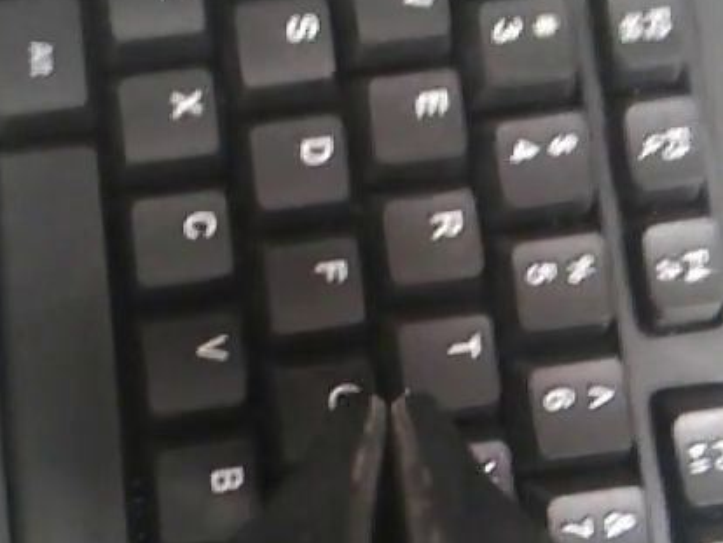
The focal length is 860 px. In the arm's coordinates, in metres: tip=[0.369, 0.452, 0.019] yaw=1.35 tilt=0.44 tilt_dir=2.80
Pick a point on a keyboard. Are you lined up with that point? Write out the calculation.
Keyboard: pixel (243, 154)
Spot straight below the gripper: (381, 489)
Error right in the picture ≈ -0.023 m
Error up in the picture ≈ 0.050 m
Picture right, in the arm's axes = (cos(yaw), sin(yaw)) = (cos(1.35), sin(1.35)) = (0.219, 0.976)
Picture up, in the arm's axes = (-sin(yaw), cos(yaw)) = (-0.976, 0.219)
Move = error right · picture right + error up · picture up = -0.023 · (0.219, 0.976) + 0.050 · (-0.976, 0.219) = (-0.054, -0.011) m
Target = tip + move = (0.369, 0.452) + (-0.054, -0.011) = (0.315, 0.441) m
Length of the move = √((-0.054)² + (-0.011)²) = 0.055 m
Lined up (within 0.02 m)? 0.055 ≥ 0.02, so no
